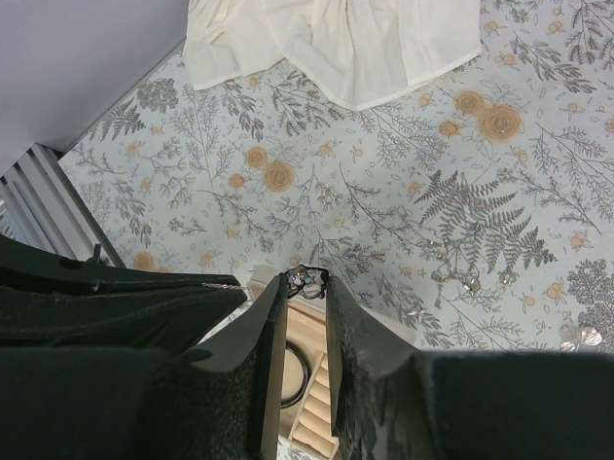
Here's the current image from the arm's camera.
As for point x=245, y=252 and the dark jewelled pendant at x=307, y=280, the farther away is point x=245, y=252.
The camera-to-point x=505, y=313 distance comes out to 40.0 cm.
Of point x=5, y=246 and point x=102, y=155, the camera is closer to point x=5, y=246.
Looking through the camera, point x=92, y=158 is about 53.9 cm away.
